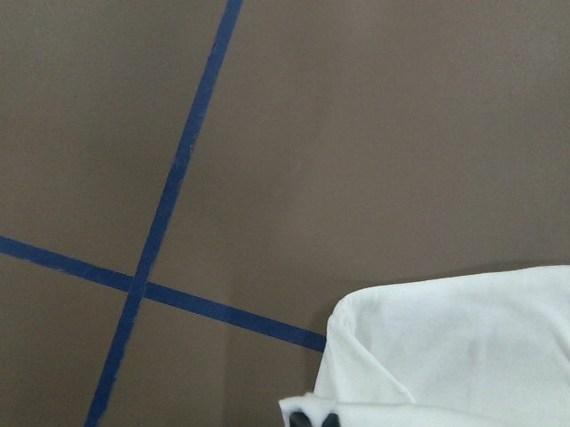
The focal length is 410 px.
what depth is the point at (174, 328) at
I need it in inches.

The point at (174, 328) appears at a camera distance of 9.9 inches.

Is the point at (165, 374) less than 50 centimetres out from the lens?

Yes

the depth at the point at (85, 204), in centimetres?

From the lens, the point at (85, 204) is about 26.0 centimetres away.

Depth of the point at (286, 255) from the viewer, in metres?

Relative to the camera, the point at (286, 255) sits at a depth of 0.254 metres.

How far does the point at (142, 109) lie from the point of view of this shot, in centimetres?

The depth of the point at (142, 109) is 26.6 centimetres.

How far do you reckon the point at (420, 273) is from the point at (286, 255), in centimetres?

The vector from the point at (420, 273) to the point at (286, 255) has a length of 8.2 centimetres.

